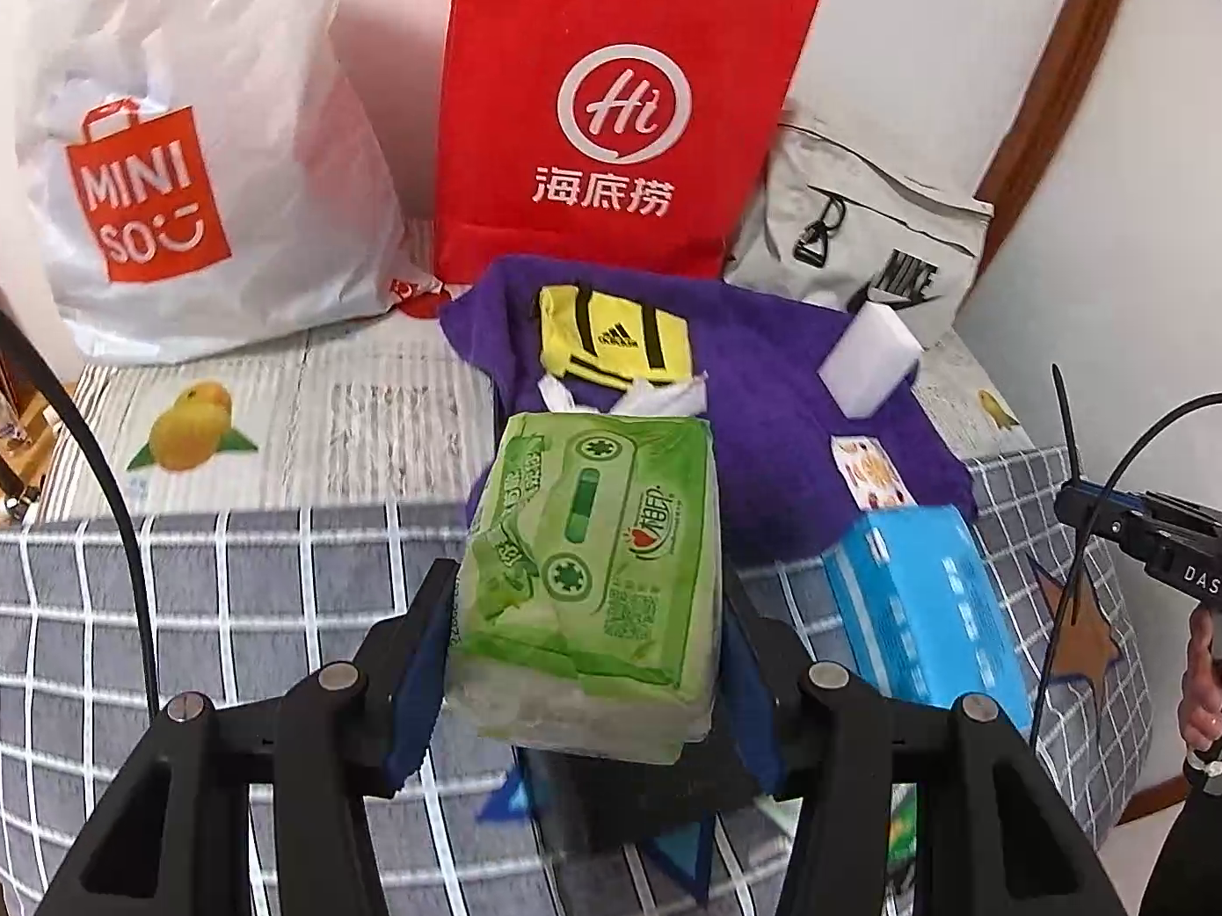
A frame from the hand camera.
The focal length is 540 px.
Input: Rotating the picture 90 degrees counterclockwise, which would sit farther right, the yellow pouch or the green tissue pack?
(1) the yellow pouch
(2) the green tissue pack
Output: 2
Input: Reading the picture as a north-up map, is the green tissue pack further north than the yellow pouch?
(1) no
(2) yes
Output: 1
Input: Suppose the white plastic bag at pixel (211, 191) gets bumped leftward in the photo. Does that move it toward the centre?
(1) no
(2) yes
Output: 1
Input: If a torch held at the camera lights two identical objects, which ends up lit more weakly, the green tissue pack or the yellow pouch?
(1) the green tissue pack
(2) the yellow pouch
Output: 2
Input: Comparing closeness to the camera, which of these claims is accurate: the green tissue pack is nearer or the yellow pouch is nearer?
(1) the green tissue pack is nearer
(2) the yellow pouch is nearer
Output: 1
